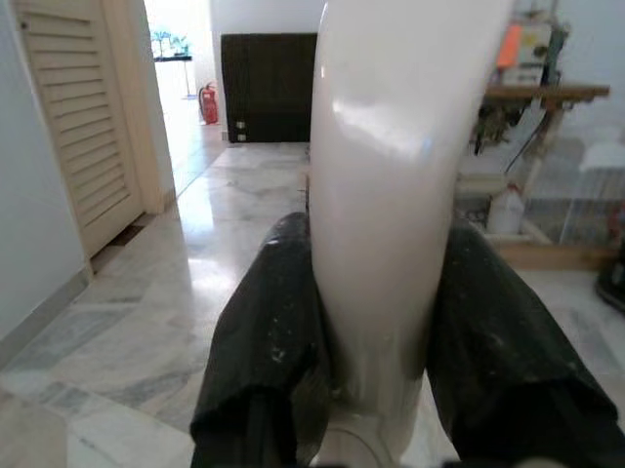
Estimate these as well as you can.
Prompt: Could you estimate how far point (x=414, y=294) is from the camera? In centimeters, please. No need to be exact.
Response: Roughly 6 centimeters

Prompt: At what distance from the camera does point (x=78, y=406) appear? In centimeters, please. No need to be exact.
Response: Roughly 95 centimeters

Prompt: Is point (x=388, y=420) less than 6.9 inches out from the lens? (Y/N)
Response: Y

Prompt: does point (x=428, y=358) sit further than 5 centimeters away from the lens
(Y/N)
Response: Y

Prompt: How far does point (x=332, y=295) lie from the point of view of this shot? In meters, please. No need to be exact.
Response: Roughly 0.06 meters

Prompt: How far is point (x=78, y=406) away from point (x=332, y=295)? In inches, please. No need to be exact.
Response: Roughly 45 inches

